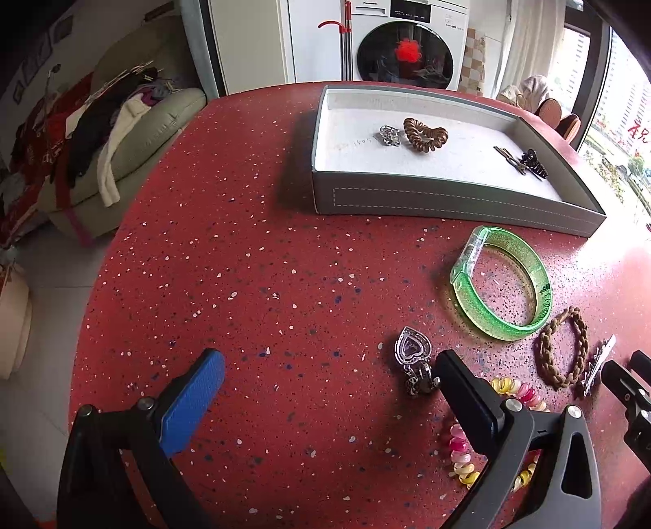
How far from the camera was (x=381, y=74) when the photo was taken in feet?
2.975

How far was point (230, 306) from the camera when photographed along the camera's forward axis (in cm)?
13.3

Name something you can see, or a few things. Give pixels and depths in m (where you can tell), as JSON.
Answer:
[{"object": "braided bracelet", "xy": [564, 348]}, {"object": "brown coil tie", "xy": [424, 134]}, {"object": "red table", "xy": [252, 261], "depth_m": 0.149}, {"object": "slim clip", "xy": [510, 158], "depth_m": 0.206}, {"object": "silver trinket", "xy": [389, 135], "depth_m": 0.206}, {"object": "heart clip", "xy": [415, 360], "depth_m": 0.110}]

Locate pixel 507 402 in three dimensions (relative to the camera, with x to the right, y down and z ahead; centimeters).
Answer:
(6.3, 4.3, 6.3)

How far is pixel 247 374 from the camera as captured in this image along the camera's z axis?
11.3 centimetres

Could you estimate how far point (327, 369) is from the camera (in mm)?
113

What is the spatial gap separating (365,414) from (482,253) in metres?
0.124

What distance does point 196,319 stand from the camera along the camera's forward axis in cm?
13.0

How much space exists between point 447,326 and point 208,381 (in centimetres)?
11.9

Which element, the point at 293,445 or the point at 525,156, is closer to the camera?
the point at 293,445

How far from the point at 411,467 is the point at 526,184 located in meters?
0.263

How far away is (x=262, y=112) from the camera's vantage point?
283 mm

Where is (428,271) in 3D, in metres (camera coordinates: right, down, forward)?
(0.059, -0.004, 0.139)

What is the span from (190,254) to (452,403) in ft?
0.581

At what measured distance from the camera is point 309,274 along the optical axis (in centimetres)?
14.1

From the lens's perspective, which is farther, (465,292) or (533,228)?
(533,228)

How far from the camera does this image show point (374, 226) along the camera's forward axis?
0.158 m

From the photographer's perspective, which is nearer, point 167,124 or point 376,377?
point 376,377
